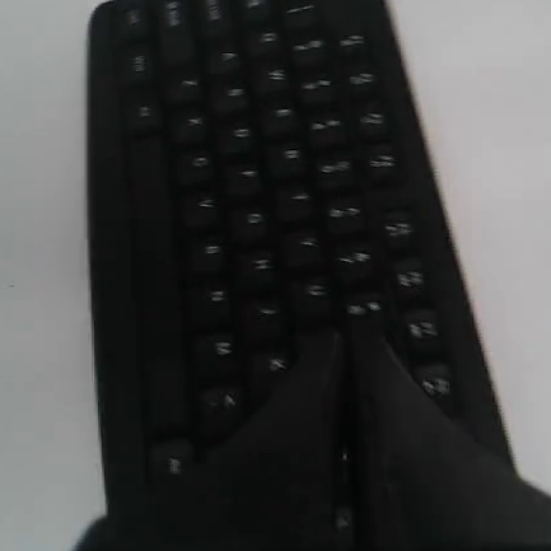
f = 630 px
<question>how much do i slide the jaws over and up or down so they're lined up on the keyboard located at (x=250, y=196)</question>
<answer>left by 4 cm, up by 0 cm</answer>
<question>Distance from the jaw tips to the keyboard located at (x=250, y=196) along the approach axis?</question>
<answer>14 cm</answer>
